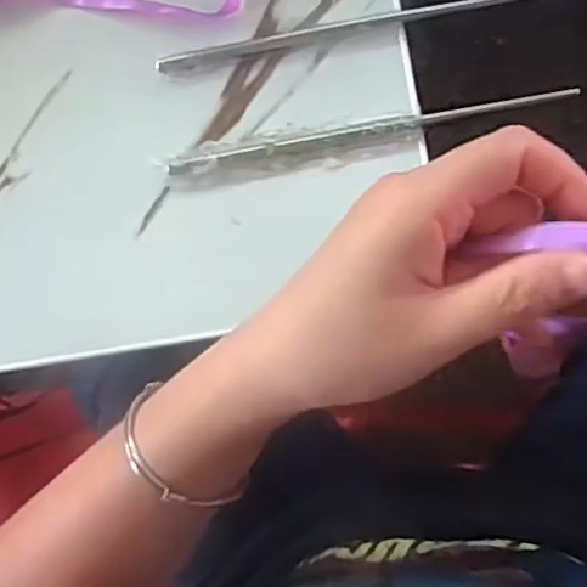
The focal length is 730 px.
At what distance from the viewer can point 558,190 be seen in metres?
0.220

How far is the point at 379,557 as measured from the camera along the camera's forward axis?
0.336 m

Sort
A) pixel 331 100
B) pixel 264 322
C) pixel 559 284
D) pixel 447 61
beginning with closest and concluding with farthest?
pixel 559 284
pixel 264 322
pixel 331 100
pixel 447 61

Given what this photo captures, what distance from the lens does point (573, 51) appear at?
3.292ft

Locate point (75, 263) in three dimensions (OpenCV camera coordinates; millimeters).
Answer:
(-101, -14, 341)

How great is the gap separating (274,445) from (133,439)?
283 millimetres

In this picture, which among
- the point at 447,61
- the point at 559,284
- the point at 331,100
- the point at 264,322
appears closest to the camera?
the point at 559,284

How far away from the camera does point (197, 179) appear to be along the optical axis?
330mm

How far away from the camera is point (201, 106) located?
0.338 meters

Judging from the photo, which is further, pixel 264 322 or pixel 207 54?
pixel 207 54

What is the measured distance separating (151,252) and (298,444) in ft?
0.823

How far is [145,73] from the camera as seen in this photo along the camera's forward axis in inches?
13.40

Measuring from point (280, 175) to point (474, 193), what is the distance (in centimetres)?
13.1

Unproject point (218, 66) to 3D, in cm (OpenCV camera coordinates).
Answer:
(-3.5, -10.6, 33.8)

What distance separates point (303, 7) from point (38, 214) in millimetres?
157

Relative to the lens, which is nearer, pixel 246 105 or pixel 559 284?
pixel 559 284

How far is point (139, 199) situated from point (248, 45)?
0.088m

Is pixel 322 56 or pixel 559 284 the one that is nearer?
pixel 559 284

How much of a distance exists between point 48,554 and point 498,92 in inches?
36.78

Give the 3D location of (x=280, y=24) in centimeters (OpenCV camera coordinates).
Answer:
(-0.6, -12.5, 33.7)

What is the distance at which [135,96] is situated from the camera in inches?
13.37

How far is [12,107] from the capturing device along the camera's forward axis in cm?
34.9

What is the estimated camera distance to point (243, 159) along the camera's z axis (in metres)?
0.327
